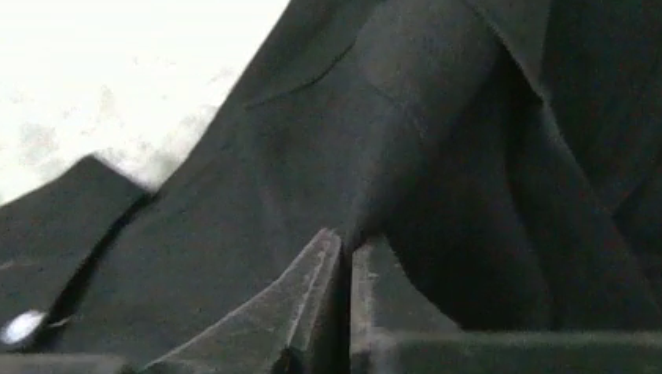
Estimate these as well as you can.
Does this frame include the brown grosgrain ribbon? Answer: no
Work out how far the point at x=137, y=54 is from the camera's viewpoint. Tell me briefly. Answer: Close to 32.9 cm.
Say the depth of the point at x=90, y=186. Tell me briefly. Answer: It's about 33.4 cm away.
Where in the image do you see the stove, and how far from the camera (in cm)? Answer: I can't tell, because I don't see any stove.
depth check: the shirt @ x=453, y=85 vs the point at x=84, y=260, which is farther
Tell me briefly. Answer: The point at x=84, y=260, by depth.
